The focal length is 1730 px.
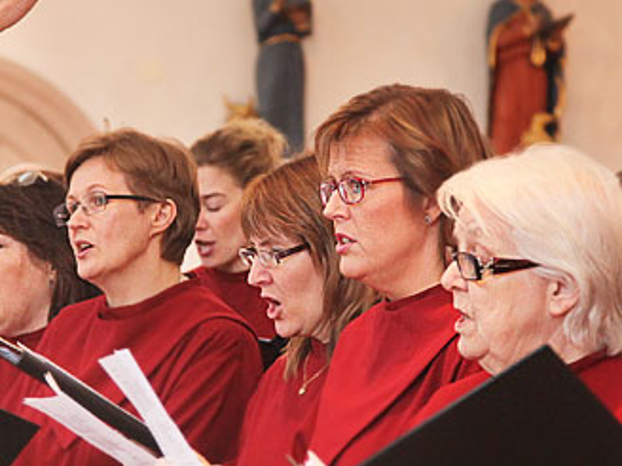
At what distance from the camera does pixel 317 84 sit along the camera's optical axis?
43.3 ft

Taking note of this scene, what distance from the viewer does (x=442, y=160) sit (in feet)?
11.3

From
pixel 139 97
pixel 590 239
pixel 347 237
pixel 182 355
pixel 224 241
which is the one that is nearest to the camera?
pixel 590 239

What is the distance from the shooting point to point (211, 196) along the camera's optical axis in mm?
5723

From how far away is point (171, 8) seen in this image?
12970 millimetres

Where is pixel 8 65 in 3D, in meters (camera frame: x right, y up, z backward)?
(-2.19, 1.22, -12.52)

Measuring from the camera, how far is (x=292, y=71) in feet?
42.2

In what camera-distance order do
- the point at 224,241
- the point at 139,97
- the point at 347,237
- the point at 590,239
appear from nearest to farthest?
the point at 590,239 < the point at 347,237 < the point at 224,241 < the point at 139,97

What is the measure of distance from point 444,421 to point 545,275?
0.93 meters

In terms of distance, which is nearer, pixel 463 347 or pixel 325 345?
pixel 463 347

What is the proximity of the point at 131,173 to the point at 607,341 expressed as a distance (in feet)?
5.99

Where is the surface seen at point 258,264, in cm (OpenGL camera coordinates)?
(-11, -7, -380)

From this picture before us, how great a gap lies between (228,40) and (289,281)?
941 centimetres

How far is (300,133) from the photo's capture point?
1288cm

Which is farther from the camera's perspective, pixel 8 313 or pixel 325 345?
pixel 8 313

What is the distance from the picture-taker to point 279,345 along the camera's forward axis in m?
5.01

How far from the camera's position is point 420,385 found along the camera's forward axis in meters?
3.21

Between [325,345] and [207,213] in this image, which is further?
[207,213]

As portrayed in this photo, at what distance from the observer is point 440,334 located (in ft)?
10.8

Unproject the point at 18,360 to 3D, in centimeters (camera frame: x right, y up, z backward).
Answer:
(-52, -22, -302)

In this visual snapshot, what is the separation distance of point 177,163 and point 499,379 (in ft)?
8.57

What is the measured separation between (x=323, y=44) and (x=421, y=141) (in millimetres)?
9870

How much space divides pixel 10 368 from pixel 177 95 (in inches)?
323
